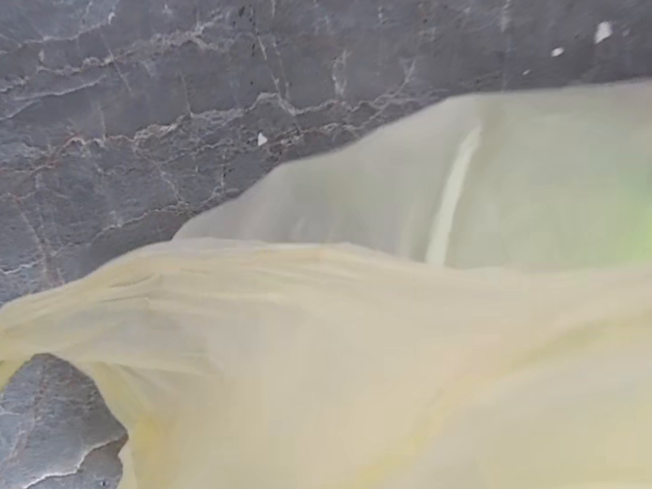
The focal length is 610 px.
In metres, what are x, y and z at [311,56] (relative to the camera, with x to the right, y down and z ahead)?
(-0.005, -0.052, 0.179)

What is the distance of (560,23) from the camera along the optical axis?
0.19 metres

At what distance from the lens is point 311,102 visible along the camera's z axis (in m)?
0.18

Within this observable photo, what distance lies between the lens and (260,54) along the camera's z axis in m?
0.18

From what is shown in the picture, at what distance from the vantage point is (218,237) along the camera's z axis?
17.6cm

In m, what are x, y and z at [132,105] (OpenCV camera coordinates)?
(-0.055, -0.037, 0.170)

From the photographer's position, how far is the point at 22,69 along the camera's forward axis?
16.4cm

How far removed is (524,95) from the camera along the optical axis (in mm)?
192

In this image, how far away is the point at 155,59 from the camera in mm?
171

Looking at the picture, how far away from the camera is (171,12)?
0.560 ft

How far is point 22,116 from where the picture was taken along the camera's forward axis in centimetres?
16.5

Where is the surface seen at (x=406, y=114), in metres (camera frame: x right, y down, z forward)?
(0.024, -0.037, 0.185)

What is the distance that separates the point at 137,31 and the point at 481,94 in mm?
103
